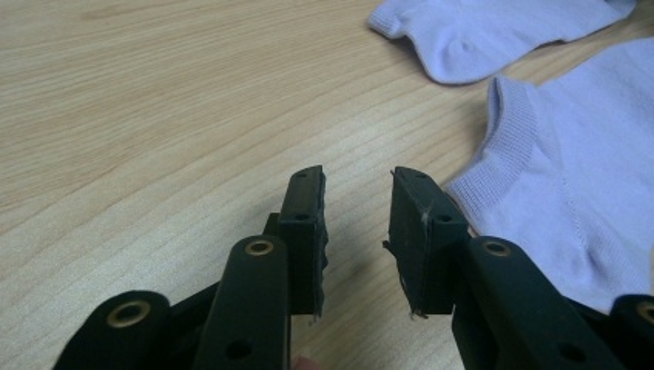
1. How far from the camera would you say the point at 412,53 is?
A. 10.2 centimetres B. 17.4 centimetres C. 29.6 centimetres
B
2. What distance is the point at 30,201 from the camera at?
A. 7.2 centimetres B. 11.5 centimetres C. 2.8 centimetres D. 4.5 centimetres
B
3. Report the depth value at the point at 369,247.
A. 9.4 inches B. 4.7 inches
B
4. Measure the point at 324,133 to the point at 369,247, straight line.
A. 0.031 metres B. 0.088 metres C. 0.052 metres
C
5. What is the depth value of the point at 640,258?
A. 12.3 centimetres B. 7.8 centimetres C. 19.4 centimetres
A
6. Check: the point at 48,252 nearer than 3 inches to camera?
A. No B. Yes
A
